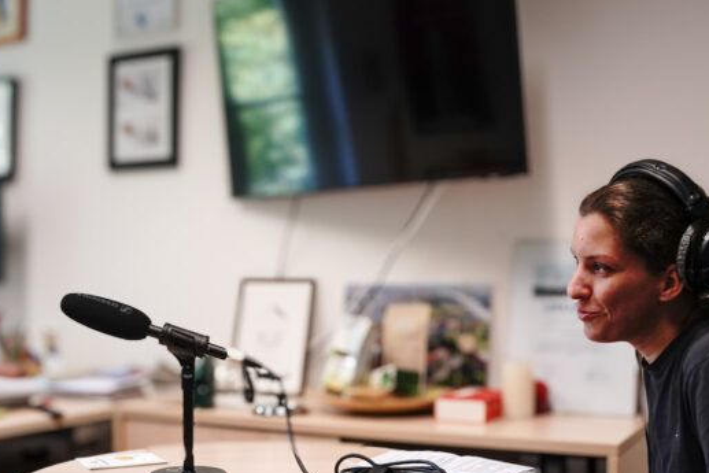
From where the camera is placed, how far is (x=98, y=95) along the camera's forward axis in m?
3.10

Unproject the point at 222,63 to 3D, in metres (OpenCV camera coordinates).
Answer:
(-0.40, -0.51, 2.71)

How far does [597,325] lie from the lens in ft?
4.56

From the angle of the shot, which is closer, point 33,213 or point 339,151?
point 339,151

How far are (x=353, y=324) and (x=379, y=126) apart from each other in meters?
0.53

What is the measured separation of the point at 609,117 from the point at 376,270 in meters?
0.75

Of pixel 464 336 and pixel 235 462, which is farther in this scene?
pixel 464 336

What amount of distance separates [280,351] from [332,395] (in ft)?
1.24

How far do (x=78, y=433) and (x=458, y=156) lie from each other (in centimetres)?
136

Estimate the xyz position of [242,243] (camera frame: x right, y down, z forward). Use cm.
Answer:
(-35, 2, 279)

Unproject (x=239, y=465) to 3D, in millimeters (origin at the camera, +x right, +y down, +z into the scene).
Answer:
(-217, 430, 1645)

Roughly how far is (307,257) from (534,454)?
96cm

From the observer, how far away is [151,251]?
2.95 meters

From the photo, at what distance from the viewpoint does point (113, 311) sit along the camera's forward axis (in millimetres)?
1348

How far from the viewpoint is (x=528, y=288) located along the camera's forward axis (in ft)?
7.66

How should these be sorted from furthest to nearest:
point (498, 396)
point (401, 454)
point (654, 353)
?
point (498, 396) → point (401, 454) → point (654, 353)

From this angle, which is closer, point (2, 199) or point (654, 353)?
point (654, 353)

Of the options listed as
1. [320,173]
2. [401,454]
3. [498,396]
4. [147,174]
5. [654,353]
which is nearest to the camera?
[654,353]

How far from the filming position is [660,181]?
1.35 metres

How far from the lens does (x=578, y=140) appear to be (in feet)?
7.63

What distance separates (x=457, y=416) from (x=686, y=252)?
2.98 ft

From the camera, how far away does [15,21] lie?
329 cm

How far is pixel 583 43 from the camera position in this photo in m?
2.34
